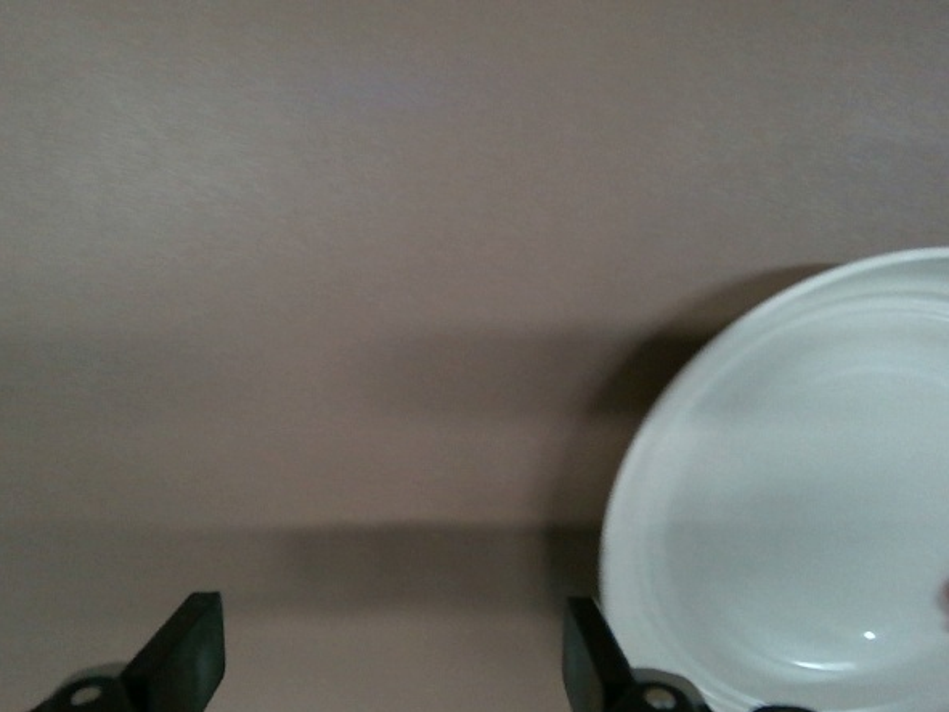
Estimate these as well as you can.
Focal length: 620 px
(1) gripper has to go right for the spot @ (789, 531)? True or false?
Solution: True.
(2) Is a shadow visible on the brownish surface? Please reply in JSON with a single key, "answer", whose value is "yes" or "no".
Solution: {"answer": "yes"}
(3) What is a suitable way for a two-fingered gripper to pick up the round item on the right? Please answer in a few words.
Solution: Grasp it gently by the rim.
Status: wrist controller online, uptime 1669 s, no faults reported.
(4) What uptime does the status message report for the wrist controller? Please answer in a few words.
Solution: 1669 s
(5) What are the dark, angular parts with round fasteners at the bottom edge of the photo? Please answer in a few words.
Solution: The gripper's fingers
